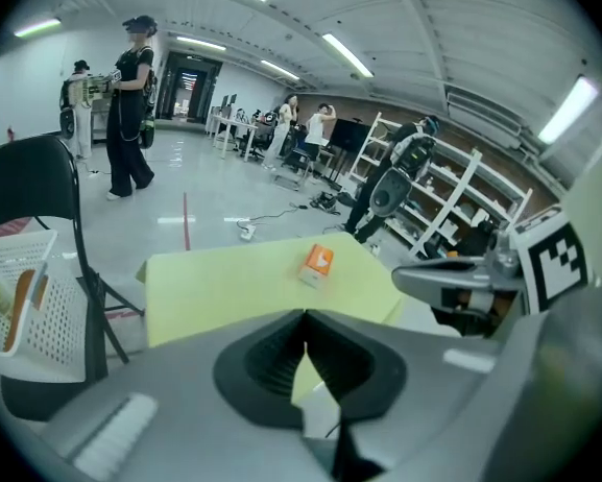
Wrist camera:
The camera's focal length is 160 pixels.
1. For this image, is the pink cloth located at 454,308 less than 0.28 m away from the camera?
I'd need a view that shows the pink cloth, and this one doesn't.
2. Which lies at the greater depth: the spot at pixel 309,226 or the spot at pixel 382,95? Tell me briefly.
The farther one is the spot at pixel 382,95.
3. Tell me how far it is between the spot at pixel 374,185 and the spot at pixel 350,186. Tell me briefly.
That's roughly 2.28 m.
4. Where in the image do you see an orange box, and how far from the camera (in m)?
317,264, 0.53 m
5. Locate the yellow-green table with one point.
213,289
